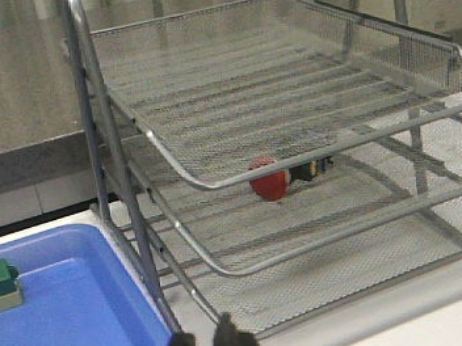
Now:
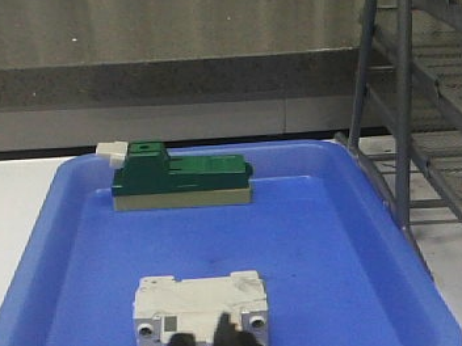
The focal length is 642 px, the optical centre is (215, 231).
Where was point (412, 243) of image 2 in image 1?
[168, 310]
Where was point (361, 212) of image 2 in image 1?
[121, 295]
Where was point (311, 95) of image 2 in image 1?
[58, 176]
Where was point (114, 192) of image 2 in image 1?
out of view
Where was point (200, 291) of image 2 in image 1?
out of view
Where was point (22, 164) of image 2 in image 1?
out of view
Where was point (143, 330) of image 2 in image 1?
out of view
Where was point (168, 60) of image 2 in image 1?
out of view
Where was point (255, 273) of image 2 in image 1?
out of view
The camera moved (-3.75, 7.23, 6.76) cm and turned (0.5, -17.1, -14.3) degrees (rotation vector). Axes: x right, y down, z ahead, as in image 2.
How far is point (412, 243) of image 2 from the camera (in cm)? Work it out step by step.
Same point in image 1: (168, 310)
Lens distortion: small
With the camera's turn undone = (168, 310) rotated by (-0.5, 17.1, 14.3) degrees = (341, 327)
Disparity in y = 327 - 243 = 84 px
Pixels from centre = 327 - 231 = 96 px
Depth = (focal length × move down - pixels from centre × move ahead) / disparity = (642 × 7.23 - 96 × 6.76) / 84 = (4641.66 - 648.96) / 84 = 3992.7 / 84 = 47.5 cm
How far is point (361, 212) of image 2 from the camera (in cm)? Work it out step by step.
Same point in image 1: (121, 295)
Lens distortion: small
With the camera's turn undone = (121, 295) rotated by (-0.5, 17.1, 14.3) degrees = (298, 299)
Disparity in y = 299 - 212 = 87 px
Pixels from centre = 299 - 231 = 68 px
Depth = (focal length × move down - pixels from centre × move ahead) / disparity = (642 × 7.23 - 68 × 6.76) / 87 = (4641.66 - 459.68) / 87 = 4181.98 / 87 = 48.1 cm
